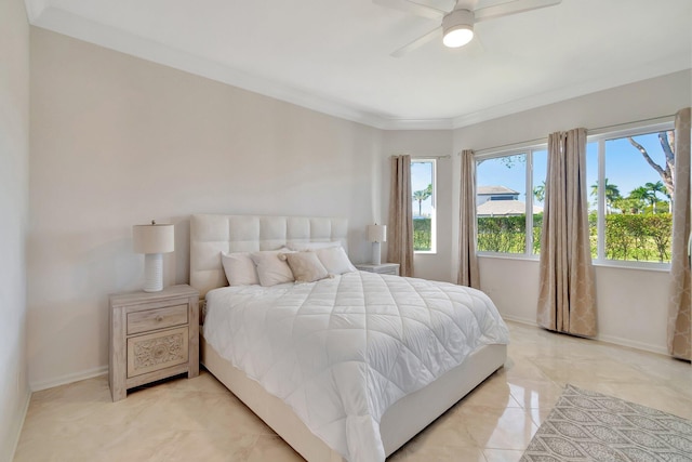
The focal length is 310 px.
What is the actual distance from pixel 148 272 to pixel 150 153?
1.05 meters

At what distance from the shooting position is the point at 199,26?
2432mm

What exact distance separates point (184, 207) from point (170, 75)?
120 cm

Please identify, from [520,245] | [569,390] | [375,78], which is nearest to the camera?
[569,390]

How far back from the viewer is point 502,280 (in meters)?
4.17

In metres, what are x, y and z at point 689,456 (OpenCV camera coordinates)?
(1.82, 1.19, 1.63)

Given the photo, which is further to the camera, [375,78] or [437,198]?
[437,198]

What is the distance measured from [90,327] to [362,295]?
2166mm

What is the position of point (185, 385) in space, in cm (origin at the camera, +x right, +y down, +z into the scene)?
(-122, 118, 234)

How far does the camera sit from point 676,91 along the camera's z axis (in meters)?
2.92

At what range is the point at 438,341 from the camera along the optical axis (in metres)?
1.84

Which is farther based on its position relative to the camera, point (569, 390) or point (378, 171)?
point (378, 171)

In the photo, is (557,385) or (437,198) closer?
(557,385)

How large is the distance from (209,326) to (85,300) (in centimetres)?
98

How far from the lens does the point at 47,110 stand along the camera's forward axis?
226 cm

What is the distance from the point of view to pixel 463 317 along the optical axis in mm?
2100

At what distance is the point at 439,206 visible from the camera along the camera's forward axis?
4723 millimetres

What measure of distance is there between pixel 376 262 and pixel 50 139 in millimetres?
3489

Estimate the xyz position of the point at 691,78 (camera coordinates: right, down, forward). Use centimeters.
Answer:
(317, -140, 282)

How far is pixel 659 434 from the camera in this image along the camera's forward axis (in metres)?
1.81

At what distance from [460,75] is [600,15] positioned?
3.90 feet

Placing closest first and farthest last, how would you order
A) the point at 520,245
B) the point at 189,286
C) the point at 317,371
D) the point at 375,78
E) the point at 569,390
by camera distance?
1. the point at 317,371
2. the point at 569,390
3. the point at 189,286
4. the point at 375,78
5. the point at 520,245

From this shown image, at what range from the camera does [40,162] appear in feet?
7.30
